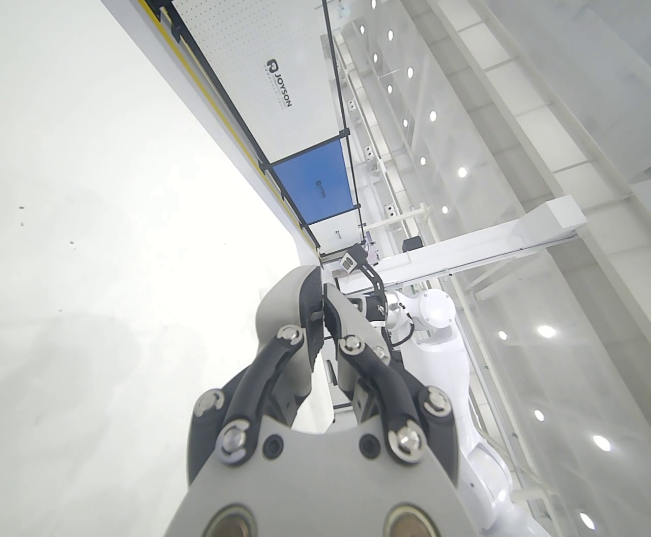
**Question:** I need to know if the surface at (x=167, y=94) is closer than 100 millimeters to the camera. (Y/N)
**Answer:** N

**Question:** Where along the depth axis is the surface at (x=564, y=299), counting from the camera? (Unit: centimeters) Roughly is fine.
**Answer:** 274 centimeters

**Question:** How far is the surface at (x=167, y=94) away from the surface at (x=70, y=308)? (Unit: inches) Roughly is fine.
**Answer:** 12 inches

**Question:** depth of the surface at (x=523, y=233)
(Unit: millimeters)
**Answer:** 2595 millimeters

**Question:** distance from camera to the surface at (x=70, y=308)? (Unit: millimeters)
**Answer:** 150 millimeters

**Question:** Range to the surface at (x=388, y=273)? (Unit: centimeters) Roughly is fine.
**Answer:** 318 centimeters

